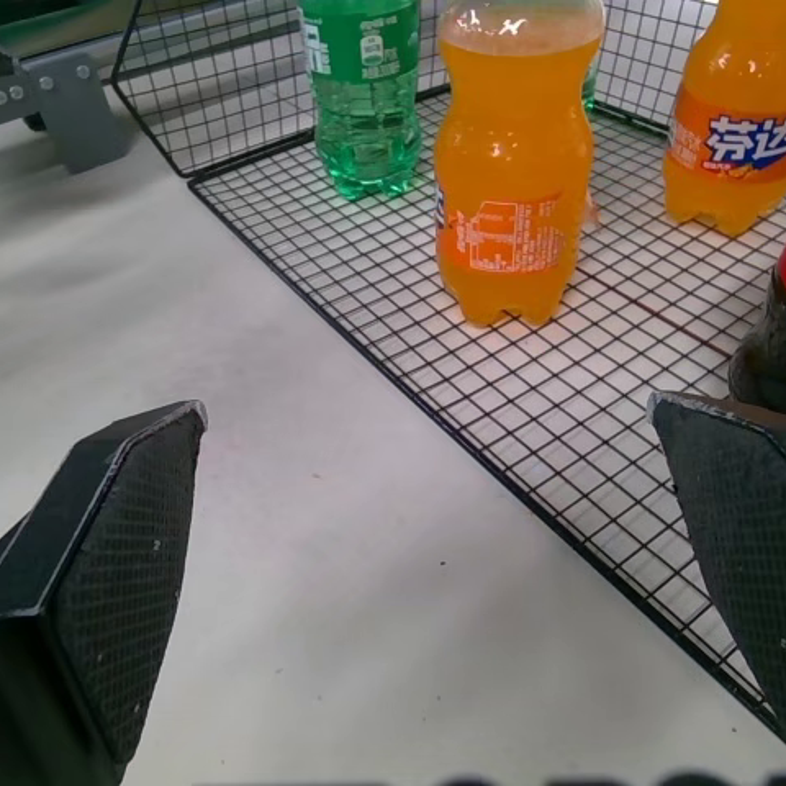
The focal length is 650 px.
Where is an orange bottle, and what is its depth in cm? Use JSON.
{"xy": [514, 164], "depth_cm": 25.3}
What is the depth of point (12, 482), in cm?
25.3
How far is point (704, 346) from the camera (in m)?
0.28
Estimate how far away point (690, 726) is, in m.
0.17
